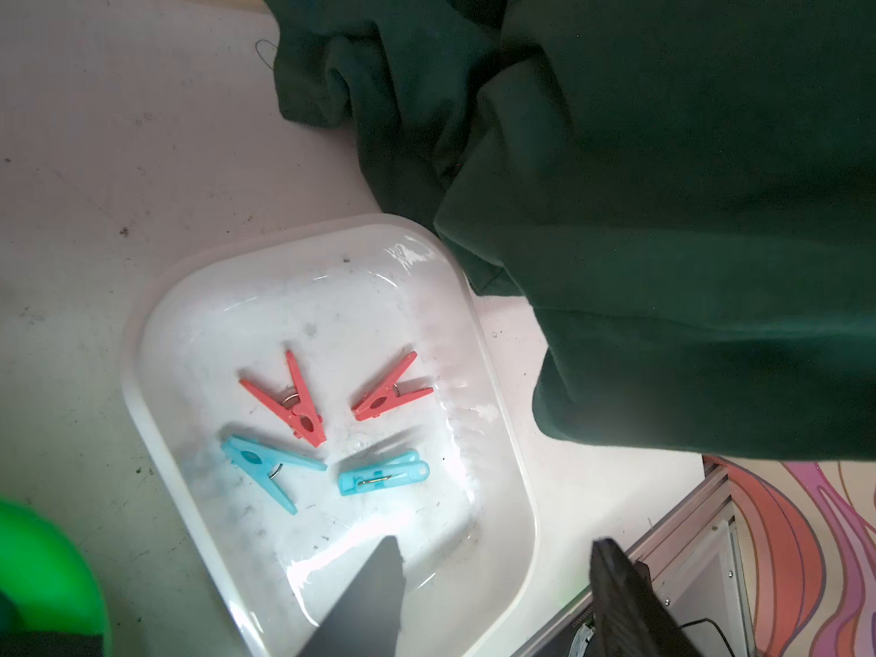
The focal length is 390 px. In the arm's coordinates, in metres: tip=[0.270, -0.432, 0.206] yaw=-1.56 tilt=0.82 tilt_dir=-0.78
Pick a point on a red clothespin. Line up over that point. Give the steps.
Red clothespin: pixel (301, 416)
Where the gripper would land: (317, 445)
Offset right in the image: about -0.009 m
Offset up in the image: about 0.017 m
Image right, in the arm's axes = (cos(yaw), sin(yaw)) = (cos(-1.56), sin(-1.56)) = (0.011, -1.000)
Image up, in the arm's axes = (-sin(yaw), cos(yaw)) = (1.000, 0.011)
Move = offset right * image right + offset up * image up = -0.009 * (0.011, -1.000) + 0.017 * (1.000, 0.011) = (0.017, 0.009) m
Goal = tip + move = (0.270, -0.432) + (0.017, 0.009) = (0.287, -0.423) m
Length of the move = sqrt(0.017^2 + 0.009^2) = 0.019 m
Lined up to begin with (within 0.02 m)? 0.019 < 0.02, so yes
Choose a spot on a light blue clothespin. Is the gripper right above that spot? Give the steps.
Light blue clothespin: pixel (405, 469)
Where the gripper would land: (317, 445)
Offset right in the image: about 0.051 m
Offset up in the image: about -0.018 m
Image right, in the arm's axes = (cos(yaw), sin(yaw)) = (cos(-1.56), sin(-1.56)) = (0.011, -1.000)
Image up, in the arm's axes = (-sin(yaw), cos(yaw)) = (1.000, 0.011)
Move = offset right * image right + offset up * image up = 0.051 * (0.011, -1.000) + (-0.018) * (1.000, 0.011) = (-0.017, -0.051) m
Goal = tip + move = (0.270, -0.432) + (-0.017, -0.051) = (0.253, -0.483) m
Length of the move = sqrt((-0.017)^2 + (-0.051)^2) = 0.054 m
Lined up (within 0.02 m)? 0.054 >= 0.02, so no
